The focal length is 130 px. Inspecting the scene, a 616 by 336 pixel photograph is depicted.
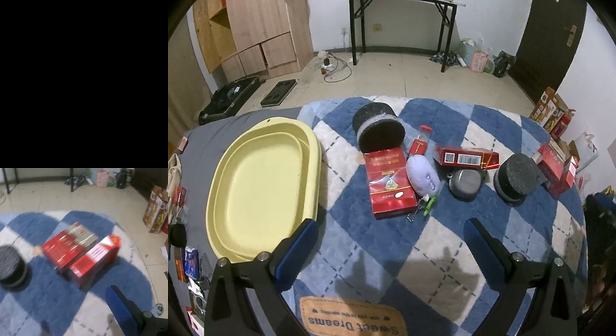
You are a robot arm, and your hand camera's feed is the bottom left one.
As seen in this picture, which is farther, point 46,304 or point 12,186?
point 12,186

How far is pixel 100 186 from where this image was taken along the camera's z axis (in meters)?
1.73

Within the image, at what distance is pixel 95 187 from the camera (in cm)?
170.4

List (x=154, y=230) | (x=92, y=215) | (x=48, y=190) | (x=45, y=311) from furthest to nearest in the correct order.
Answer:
(x=48, y=190), (x=154, y=230), (x=92, y=215), (x=45, y=311)

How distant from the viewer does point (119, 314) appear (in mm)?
89

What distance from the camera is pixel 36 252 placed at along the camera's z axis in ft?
0.87

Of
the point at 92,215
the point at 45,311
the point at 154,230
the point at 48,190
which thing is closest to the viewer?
the point at 45,311

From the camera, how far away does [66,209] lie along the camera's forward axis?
1.25 meters

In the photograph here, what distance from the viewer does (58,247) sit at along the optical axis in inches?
8.29

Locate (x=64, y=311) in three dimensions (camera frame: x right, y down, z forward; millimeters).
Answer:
(-28, 100, 203)

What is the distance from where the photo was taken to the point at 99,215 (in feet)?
1.21

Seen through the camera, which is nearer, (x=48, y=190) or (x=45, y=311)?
(x=45, y=311)

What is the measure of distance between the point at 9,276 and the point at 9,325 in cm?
9.1

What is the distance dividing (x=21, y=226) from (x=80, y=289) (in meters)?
0.22

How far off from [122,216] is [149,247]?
432mm

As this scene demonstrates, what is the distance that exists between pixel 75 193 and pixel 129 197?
761 mm

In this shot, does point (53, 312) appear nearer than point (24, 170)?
Yes

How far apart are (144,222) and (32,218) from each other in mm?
1264

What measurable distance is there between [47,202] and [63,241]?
4.105ft

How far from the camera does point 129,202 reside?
1553mm

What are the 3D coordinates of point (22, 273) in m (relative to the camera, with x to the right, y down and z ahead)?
(-0.106, 0.039, 0.207)

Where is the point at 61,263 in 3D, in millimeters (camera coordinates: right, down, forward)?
(-35, 18, 198)

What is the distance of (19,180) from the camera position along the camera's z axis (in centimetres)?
161.7
